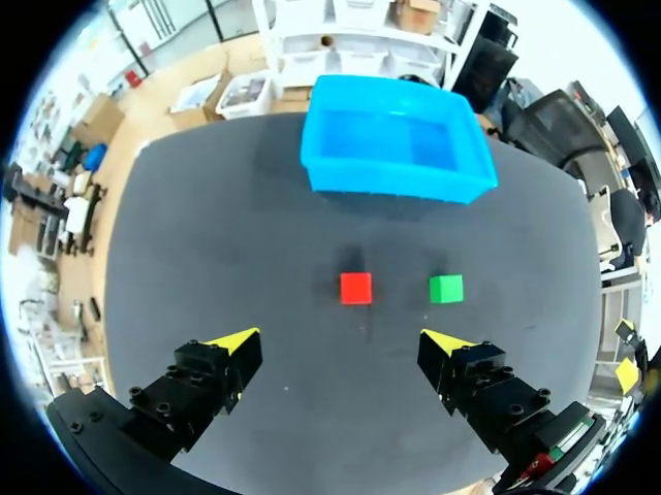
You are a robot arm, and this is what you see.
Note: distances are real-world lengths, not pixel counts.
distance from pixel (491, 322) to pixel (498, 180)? 23.1 cm
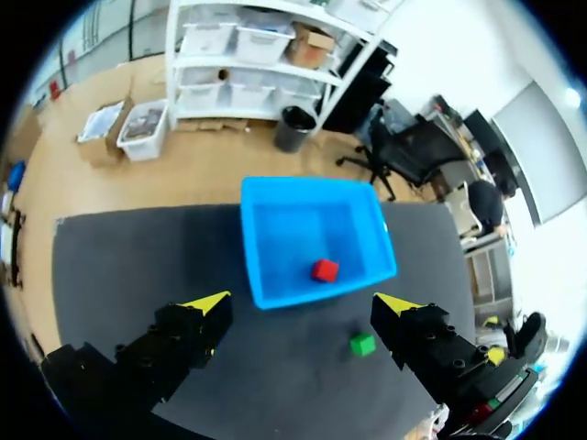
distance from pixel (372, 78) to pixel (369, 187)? 133.6 cm
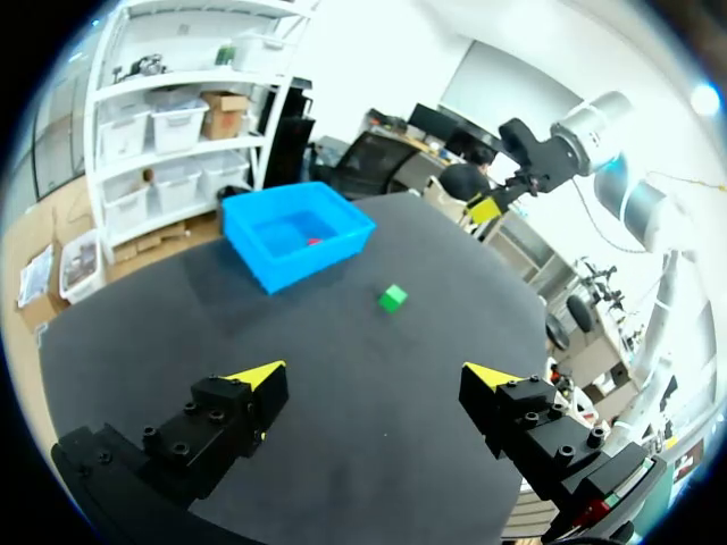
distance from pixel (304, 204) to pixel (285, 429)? 42.4 cm
